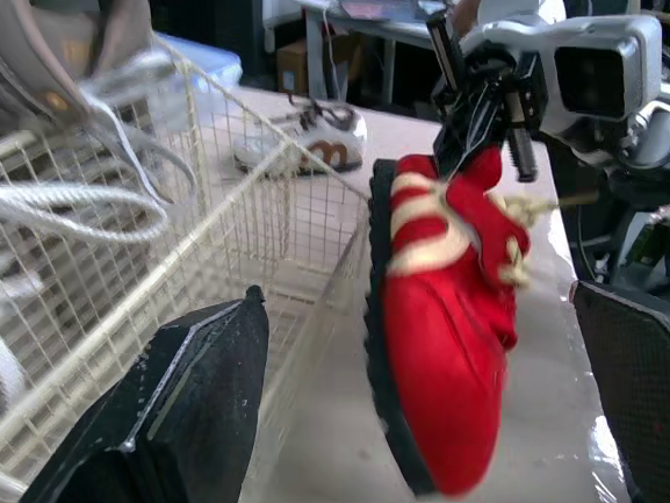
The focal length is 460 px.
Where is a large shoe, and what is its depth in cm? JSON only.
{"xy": [447, 273], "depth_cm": 18.0}
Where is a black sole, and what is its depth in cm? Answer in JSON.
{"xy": [401, 442], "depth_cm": 15.3}
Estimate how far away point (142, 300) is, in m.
0.186
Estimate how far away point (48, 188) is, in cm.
18.0
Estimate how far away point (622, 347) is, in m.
0.082
